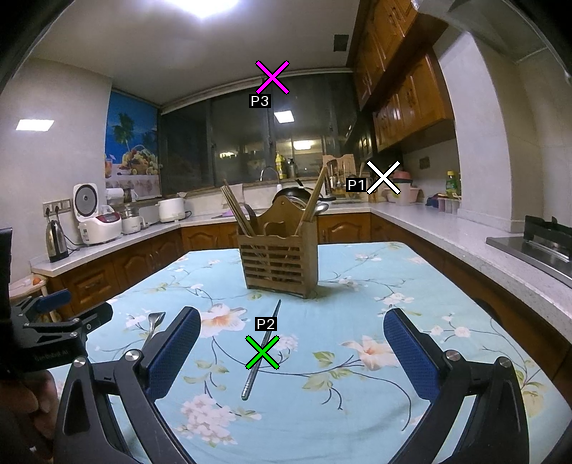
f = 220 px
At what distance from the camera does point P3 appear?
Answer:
1.81 metres.
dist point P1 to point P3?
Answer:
1.53 metres.
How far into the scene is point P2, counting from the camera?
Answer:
0.26 metres.
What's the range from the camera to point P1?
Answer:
1.80 metres.
